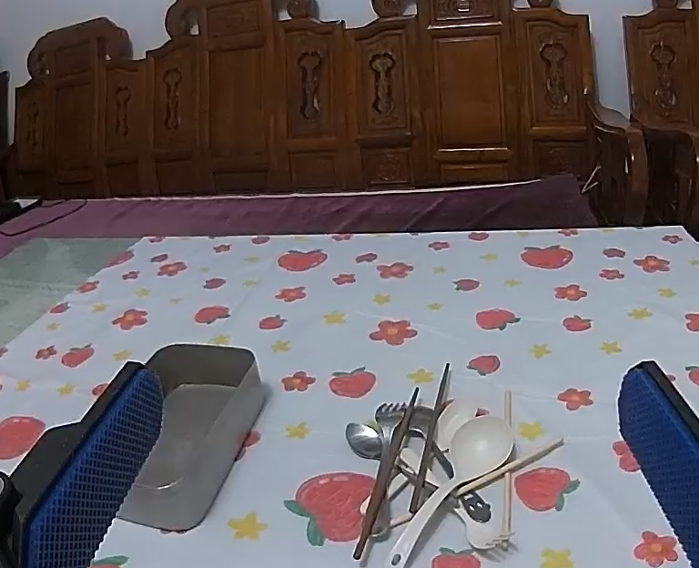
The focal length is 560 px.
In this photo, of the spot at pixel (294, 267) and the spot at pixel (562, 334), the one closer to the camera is the spot at pixel (562, 334).
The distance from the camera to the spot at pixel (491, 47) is 1.410 meters.
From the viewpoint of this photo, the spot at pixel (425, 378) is 0.589 meters away.
